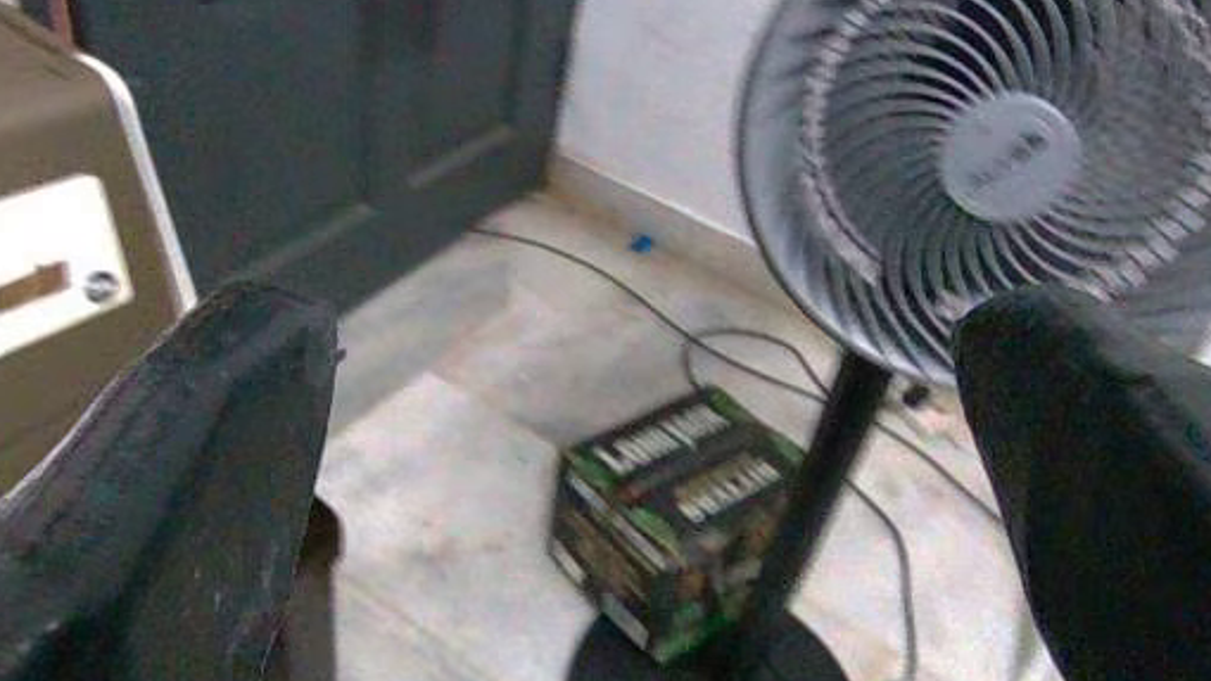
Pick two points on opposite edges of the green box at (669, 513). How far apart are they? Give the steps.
Real span ≈ 24.5 cm
Edges: (589, 594), (761, 423)
Span in the image = √((761 - 589)² + (594 - 423)²) = 243 px
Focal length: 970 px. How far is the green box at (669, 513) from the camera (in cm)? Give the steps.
Distance = focal length × real span / span in the image = 970 × 24.5 / 243 = 97.8 cm
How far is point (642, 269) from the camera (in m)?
1.426
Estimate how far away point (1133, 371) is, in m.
0.076
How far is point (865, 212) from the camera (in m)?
0.489
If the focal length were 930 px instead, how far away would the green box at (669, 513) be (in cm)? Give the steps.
Distance = focal length × real span / span in the image = 930 × 24.5 / 243 = 93.8 cm
